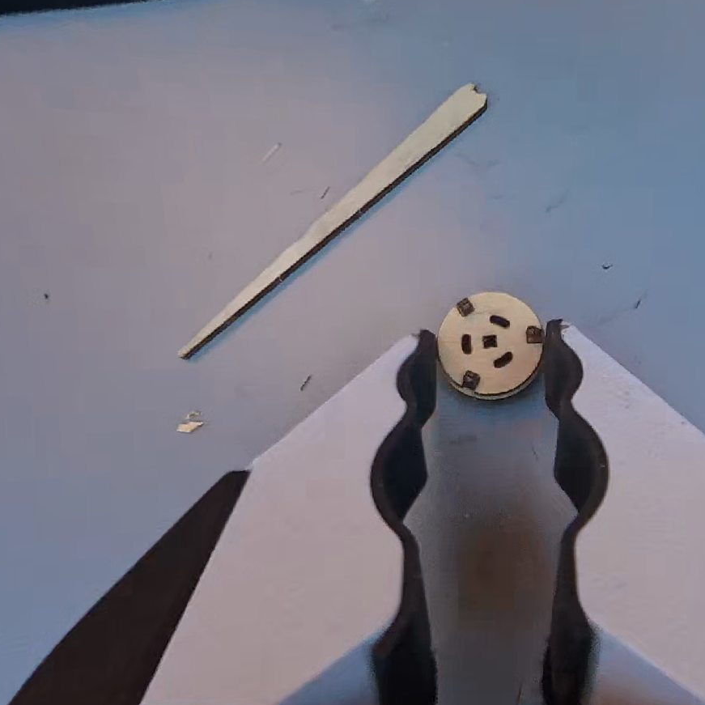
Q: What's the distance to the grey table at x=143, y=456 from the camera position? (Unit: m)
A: Somewhere near 0.180 metres.
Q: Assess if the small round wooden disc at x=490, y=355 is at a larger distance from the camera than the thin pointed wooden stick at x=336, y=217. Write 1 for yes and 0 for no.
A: 0
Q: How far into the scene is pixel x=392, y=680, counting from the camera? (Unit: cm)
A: The depth is 7.1 centimetres.
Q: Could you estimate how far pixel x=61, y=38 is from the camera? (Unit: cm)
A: About 22.5 centimetres from the camera.
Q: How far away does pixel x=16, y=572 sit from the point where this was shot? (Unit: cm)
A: Close to 18.2 centimetres.
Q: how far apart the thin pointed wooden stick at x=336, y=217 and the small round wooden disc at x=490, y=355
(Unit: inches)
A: Close to 2.3 inches.
